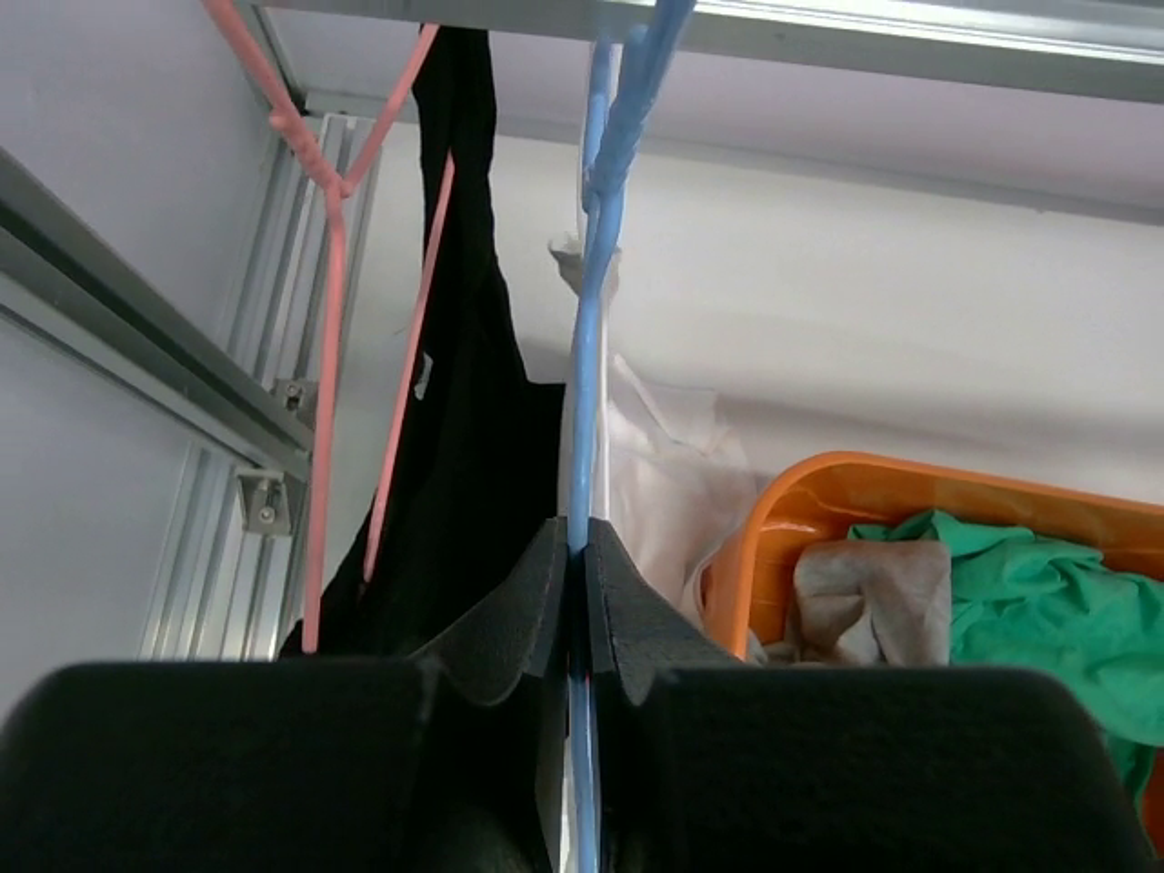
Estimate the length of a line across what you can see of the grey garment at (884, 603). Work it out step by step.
Actual size ≈ 10.4 cm
Opposite edges: (797, 603), (950, 603)
Size in the image = 950 - 797 = 153 px
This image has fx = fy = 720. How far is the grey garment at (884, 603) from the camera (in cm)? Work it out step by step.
Distance = focal length · actual size / size in the image = 720 · 10.4 / 153 = 48.9 cm
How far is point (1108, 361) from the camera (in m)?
0.66
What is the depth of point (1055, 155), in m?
0.66
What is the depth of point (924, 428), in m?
0.62
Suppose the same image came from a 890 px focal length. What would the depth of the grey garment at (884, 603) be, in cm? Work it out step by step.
Distance = focal length · actual size / size in the image = 890 · 10.4 / 153 = 60.5 cm
